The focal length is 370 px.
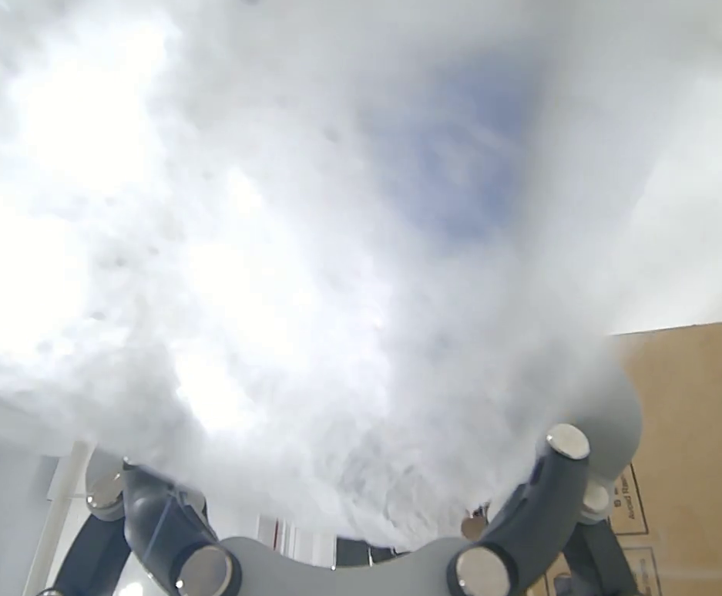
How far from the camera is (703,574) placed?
0.144 metres

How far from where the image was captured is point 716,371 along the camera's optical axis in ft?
0.573

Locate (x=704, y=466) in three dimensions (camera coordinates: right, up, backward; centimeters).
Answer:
(15.8, -7.8, -16.0)

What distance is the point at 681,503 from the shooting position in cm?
15.7

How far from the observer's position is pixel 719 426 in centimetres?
16.5

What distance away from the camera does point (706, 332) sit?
0.182m

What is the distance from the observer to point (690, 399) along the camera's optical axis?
0.568 ft

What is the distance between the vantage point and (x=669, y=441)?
0.551ft

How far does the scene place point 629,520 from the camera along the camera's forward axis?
159mm

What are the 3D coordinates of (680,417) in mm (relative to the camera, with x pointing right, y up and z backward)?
(154, -58, -171)

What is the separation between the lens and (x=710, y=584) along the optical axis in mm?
142
